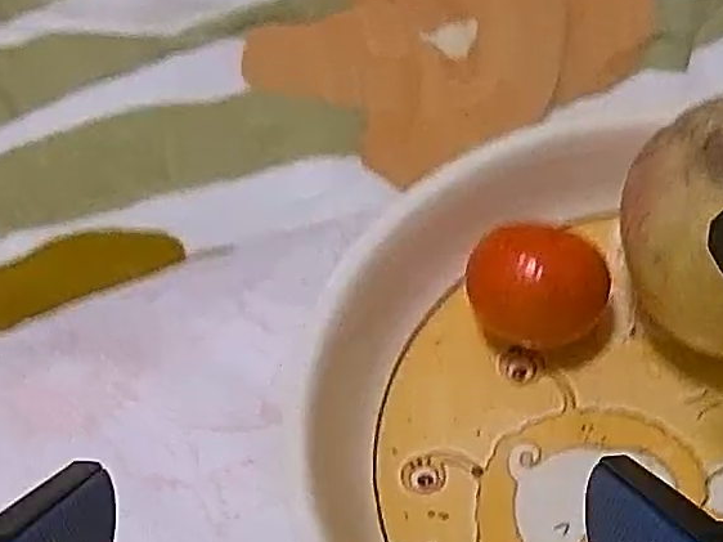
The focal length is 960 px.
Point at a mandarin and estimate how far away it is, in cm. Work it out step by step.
Position in the image: (538, 283)
Edge pixels: (466, 274), (607, 298)
Size in the image = sqrt((607 - 466)^2 + (298 - 274)^2) = 143 px
True size: about 3.8 cm
Distance from the camera = focal length * true size / size in the image = 960 * 3.8 / 143 = 25.5 cm
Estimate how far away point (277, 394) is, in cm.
27.6
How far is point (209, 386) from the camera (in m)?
0.28
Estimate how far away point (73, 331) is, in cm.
31.1
